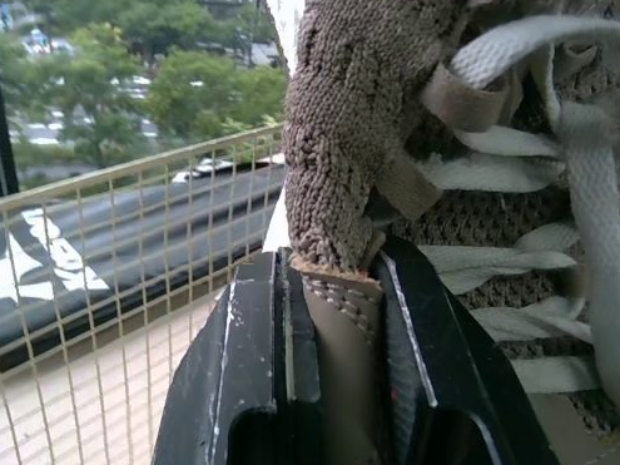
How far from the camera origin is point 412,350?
64 mm

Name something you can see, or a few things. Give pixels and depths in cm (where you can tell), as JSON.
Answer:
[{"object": "tongue", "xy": [337, 339], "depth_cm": 7.0}, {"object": "black racket bag", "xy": [63, 263]}]

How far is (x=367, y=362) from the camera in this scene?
0.231 feet

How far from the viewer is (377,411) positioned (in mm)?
69

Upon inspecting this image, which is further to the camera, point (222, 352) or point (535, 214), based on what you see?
point (535, 214)

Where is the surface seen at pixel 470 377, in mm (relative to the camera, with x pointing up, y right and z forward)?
(-18, 20, 63)

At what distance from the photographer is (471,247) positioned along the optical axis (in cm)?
10.4

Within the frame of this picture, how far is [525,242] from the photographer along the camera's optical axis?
108 millimetres

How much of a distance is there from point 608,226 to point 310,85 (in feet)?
0.22

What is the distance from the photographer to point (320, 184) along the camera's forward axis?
7.7 cm

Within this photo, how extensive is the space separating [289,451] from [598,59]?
0.310 ft

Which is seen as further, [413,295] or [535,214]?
[535,214]

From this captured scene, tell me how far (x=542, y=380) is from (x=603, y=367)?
0.01 metres

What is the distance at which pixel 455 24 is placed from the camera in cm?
7.9

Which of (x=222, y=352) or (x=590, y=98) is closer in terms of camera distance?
(x=222, y=352)

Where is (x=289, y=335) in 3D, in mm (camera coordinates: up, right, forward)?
(-14, -3, 68)

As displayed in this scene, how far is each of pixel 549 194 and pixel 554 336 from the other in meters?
0.03

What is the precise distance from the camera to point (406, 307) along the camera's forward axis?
70mm
